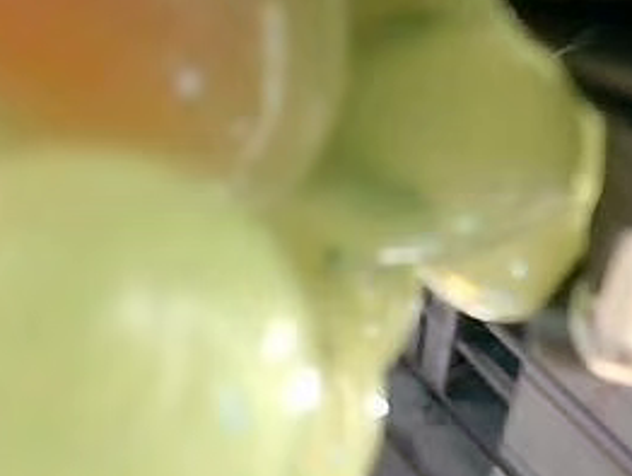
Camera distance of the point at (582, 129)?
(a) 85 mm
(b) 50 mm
(a)
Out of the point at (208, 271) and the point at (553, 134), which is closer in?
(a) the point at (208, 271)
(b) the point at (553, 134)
(a)
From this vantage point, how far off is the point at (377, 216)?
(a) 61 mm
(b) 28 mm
(a)
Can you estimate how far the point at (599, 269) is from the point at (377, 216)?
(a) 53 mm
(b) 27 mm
(a)
